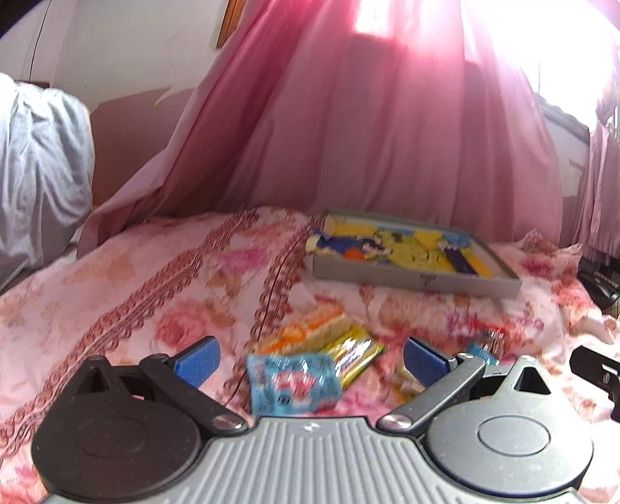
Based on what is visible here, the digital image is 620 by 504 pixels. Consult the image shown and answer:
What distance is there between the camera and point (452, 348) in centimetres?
37.2

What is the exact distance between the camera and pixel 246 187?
70.1 centimetres

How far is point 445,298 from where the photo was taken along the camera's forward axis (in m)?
0.402

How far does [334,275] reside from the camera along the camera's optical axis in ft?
1.357

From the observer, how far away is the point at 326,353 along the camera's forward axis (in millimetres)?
318

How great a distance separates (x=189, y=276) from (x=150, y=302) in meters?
0.094

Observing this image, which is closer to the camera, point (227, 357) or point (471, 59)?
point (227, 357)

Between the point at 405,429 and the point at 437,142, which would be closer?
the point at 405,429

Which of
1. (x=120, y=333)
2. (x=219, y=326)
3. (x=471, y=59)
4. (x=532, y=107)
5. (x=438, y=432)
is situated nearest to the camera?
(x=438, y=432)

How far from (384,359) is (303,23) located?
28.65 inches

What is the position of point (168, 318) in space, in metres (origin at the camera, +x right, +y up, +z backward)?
(-0.180, -0.061, -0.324)

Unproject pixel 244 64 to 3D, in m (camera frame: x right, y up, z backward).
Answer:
(-0.146, 0.443, -0.492)

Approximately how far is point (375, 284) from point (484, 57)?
0.735 metres

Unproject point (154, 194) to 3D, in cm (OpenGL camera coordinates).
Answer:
(-35.7, 17.0, -56.4)

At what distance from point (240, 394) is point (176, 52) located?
3.281 feet

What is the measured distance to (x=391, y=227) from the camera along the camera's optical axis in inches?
24.76

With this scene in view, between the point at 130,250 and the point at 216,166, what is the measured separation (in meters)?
0.337

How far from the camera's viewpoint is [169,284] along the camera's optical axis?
1.278 ft

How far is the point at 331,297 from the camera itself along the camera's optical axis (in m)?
0.398

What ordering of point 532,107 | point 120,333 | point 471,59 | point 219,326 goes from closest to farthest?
point 120,333 → point 219,326 → point 532,107 → point 471,59

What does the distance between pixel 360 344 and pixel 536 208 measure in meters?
0.580

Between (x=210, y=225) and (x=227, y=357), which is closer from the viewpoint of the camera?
(x=227, y=357)

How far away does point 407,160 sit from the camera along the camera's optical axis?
2.252 ft
